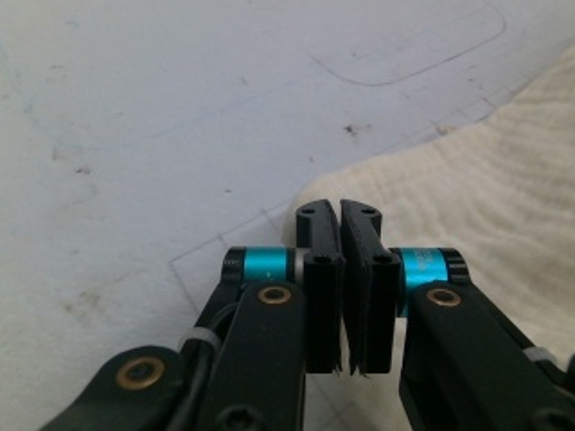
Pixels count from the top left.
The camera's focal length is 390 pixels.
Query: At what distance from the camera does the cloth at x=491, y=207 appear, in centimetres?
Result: 15.7cm
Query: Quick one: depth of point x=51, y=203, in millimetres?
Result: 146mm
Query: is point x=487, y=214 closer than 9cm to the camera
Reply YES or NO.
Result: NO
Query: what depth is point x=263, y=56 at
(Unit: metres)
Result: 0.204m
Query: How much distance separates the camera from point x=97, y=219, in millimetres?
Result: 144mm
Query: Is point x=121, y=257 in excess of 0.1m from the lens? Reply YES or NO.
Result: YES
